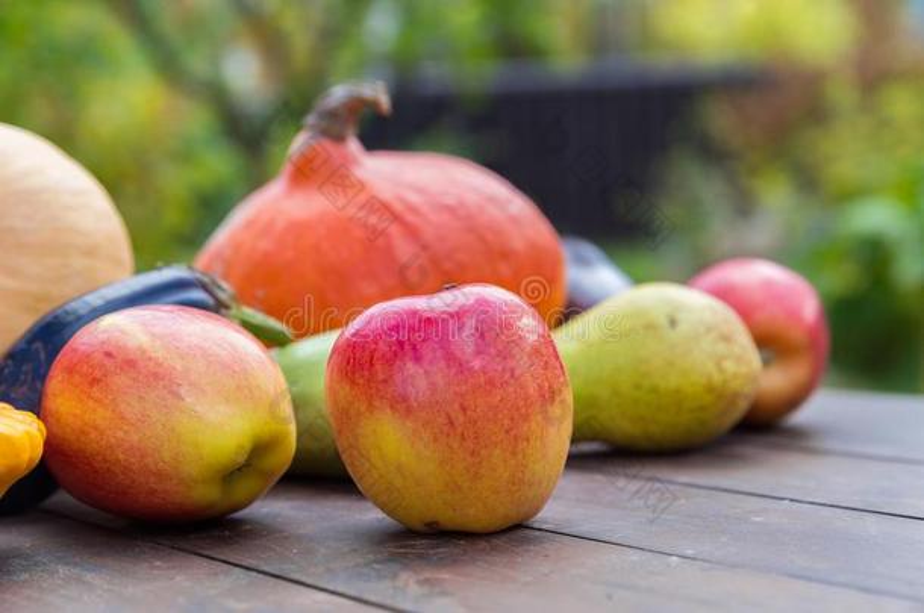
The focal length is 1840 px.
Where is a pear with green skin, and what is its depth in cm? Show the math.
Position in the image: (659, 368)
Edges: (568, 371), (759, 365)
Size in the image = √((759 − 568)² + (371 − 365)²) = 191 px
Physical size ≈ 7.5 cm
Distance from the camera = focal length × physical size ÷ size in the image = 1840 × 7.5 ÷ 191 = 72.3 cm
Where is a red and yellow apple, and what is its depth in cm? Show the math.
Position in the image: (165, 415)
Edges: (41, 406), (293, 427)
Size in the image = √((293 − 41)² + (427 − 406)²) = 253 px
Physical size ≈ 8.4 cm
Distance from the camera = focal length × physical size ÷ size in the image = 1840 × 8.4 ÷ 253 = 61.1 cm
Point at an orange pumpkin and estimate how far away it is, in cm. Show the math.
Position in the image: (377, 226)
Edges: (223, 223), (556, 235)
Size in the image = √((556 − 223)² + (235 − 223)²) = 333 px
Physical size ≈ 14.4 cm
Distance from the camera = focal length × physical size ÷ size in the image = 1840 × 14.4 ÷ 333 = 79.6 cm
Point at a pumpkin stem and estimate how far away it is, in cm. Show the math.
Position in the image: (346, 108)
Edges: (305, 129), (387, 88)
Size in the image = √((387 − 305)² + (129 − 88)²) = 92 px
Physical size ≈ 4.0 cm
Distance from the camera = focal length × physical size ÷ size in the image = 1840 × 4.0 ÷ 92 = 80.0 cm
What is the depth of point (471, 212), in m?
0.798
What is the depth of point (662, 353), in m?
0.720
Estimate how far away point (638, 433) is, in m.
0.725
